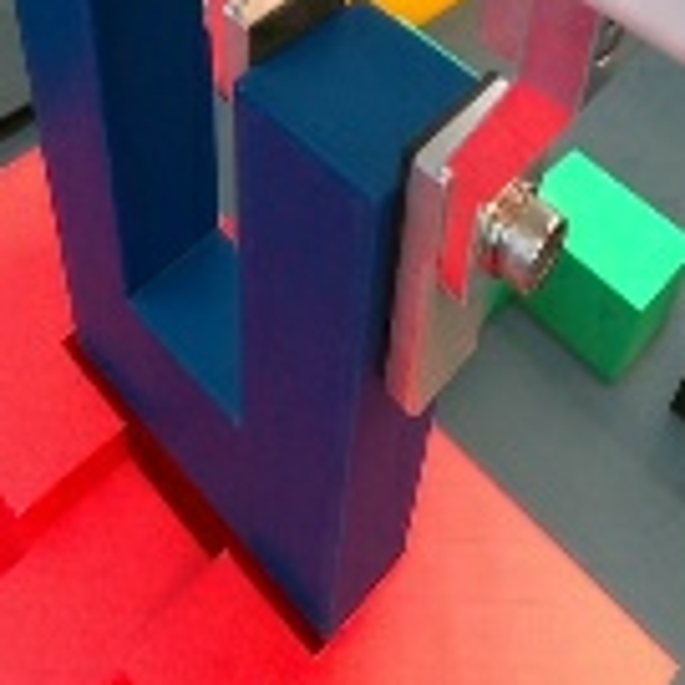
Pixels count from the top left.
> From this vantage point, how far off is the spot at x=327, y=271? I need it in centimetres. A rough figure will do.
The spot at x=327, y=271 sits about 13 centimetres away.
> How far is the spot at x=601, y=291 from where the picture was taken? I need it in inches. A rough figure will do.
That's 12 inches.
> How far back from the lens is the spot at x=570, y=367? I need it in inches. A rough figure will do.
About 13 inches.
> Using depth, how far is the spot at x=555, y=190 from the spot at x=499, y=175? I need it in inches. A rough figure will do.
It's about 9 inches.
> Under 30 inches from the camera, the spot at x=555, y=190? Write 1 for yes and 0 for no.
1
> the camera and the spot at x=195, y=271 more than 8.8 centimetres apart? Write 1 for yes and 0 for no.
1
